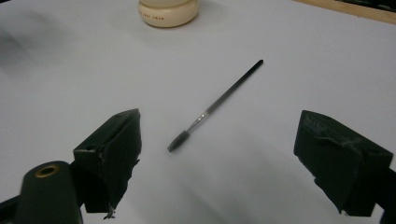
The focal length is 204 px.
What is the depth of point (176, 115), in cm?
21.7
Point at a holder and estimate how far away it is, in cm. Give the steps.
Pixel: (169, 12)
Edges: (139, 13), (197, 13)
Size in pixels = 197 - 139 = 58 px
True size ≈ 9.4 cm
Distance from the camera = focal length · true size / size in pixels = 204 · 9.4 / 58 = 33.1 cm
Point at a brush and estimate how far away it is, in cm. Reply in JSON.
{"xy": [219, 99], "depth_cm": 22.6}
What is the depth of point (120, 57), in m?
0.289
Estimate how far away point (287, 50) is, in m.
0.279
